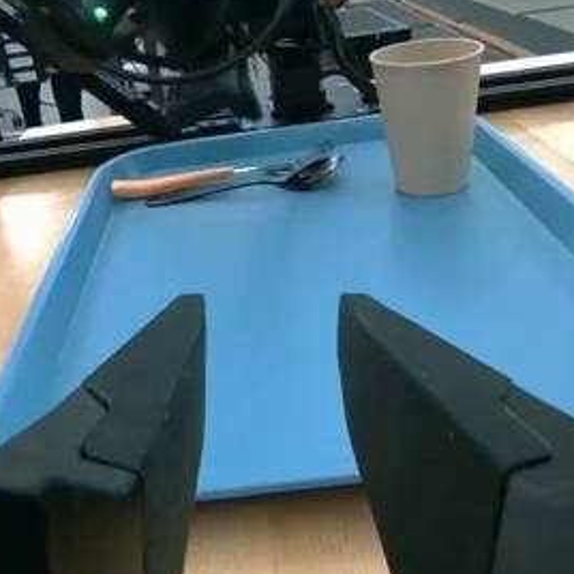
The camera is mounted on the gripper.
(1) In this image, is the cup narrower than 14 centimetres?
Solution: Yes
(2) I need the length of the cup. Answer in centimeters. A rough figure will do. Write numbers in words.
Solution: Twelve centimetres
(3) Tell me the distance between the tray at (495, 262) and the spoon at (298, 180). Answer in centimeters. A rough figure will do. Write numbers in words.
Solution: Nineteen centimetres
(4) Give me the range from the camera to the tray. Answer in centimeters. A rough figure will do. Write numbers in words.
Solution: Forty-two centimetres
